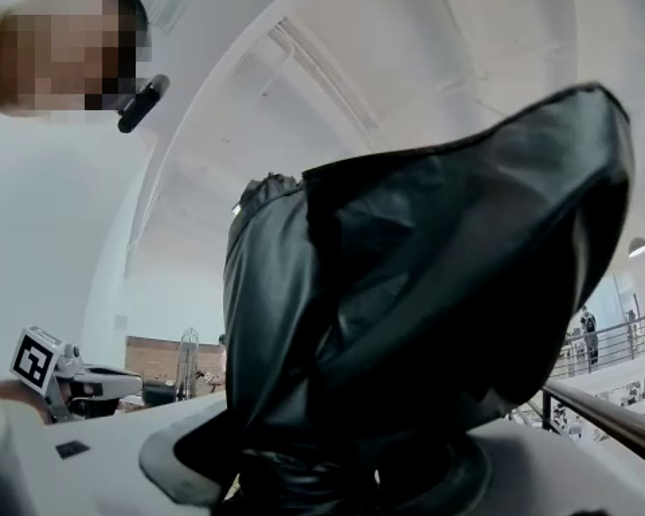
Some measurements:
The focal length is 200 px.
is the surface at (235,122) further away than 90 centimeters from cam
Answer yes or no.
Yes.
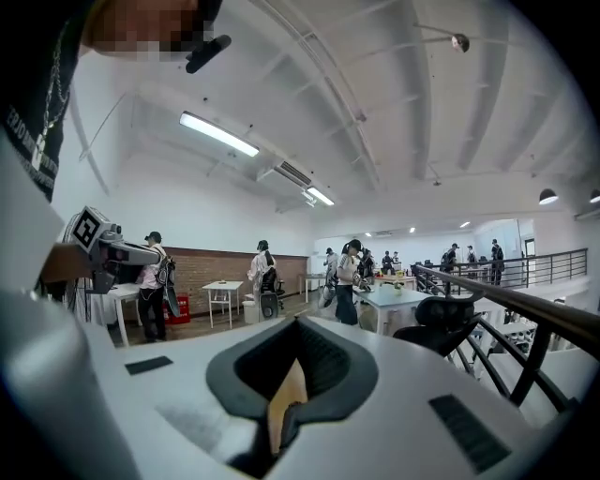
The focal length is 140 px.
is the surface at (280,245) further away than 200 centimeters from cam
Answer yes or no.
Yes.
